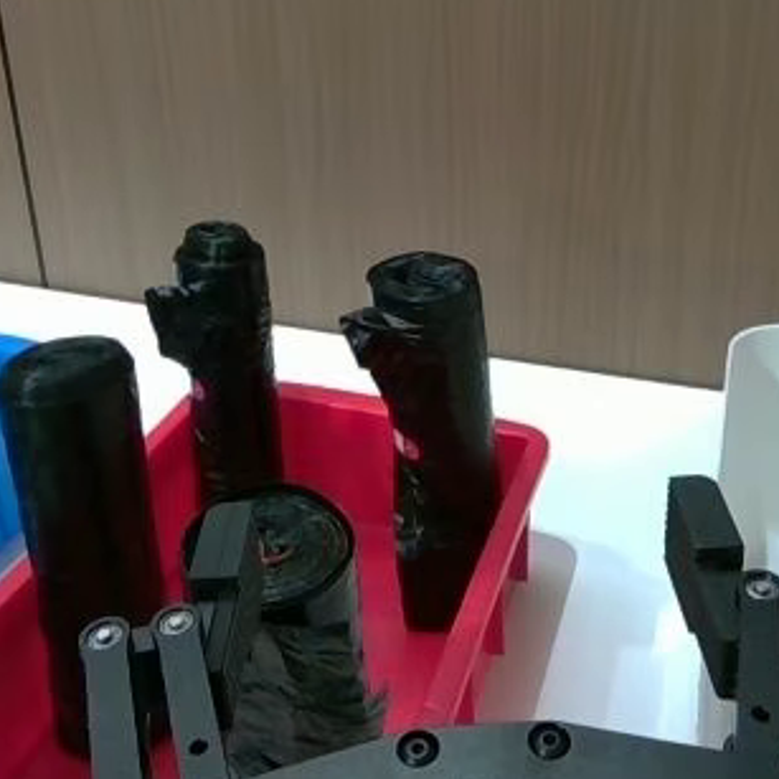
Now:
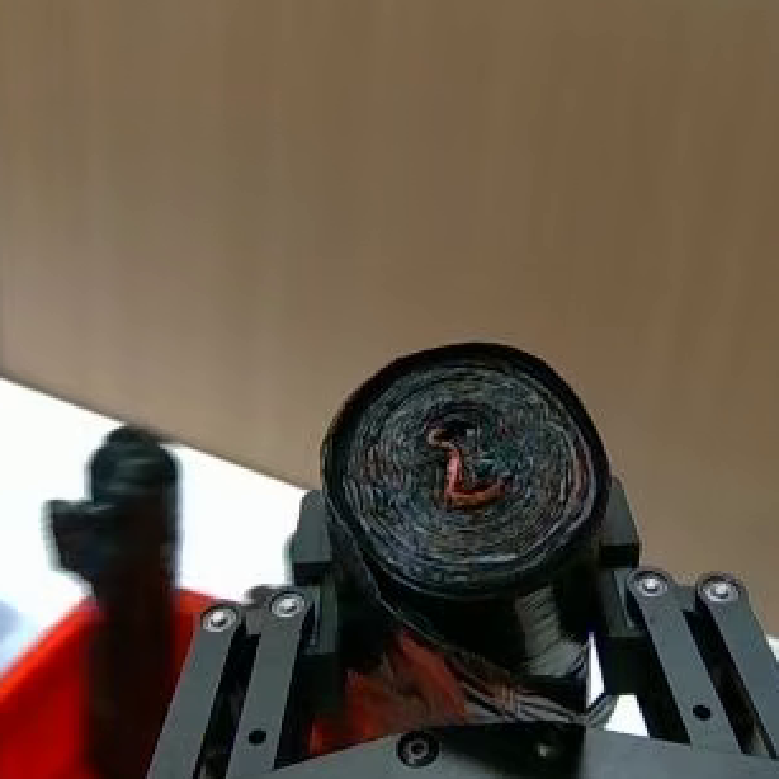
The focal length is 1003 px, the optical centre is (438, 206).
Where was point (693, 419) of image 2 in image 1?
[704, 200]
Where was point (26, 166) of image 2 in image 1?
[56, 79]
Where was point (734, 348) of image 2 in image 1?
[732, 125]
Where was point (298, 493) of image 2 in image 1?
[350, 345]
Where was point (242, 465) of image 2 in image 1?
[296, 326]
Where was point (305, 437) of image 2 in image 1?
[350, 291]
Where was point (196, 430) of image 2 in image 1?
hidden
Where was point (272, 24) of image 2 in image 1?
out of view
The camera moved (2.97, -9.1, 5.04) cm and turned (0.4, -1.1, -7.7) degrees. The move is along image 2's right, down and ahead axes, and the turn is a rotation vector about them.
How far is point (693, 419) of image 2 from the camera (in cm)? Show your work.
In image 1: (704, 200)
Lens distortion: small
Without the rotation = (704, 200) rotated by (-0.4, 1.1, 7.7) degrees = (723, 244)
Disparity in y = 244 - 419 = -175 px
Pixels from centre = 244 - 206 = 38 px
Depth = (focal length * move down - pixels from centre * move ahead) / disparity = (1003 * (-9.1) - 38 * 5.04) / (-175) = (-9127.3 - 191.52) / (-175) = -9318.82 / (-175) = 53.3 cm
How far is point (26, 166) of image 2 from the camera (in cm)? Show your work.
In image 1: (56, 79)
Lens distortion: small
Without the rotation = (56, 79) rotated by (-0.4, 1.1, 7.7) degrees = (98, 39)
Disparity in y = 39 - 166 = -127 px
Pixels from centre = 39 - 206 = -167 px
Depth = (focal length * move down - pixels from centre * move ahead) / disparity = (1003 * (-9.1) - (-167) * 5.04) / (-127) = (-9127.3 - (-841.68)) / (-127) = -8285.62 / (-127) = 65.2 cm
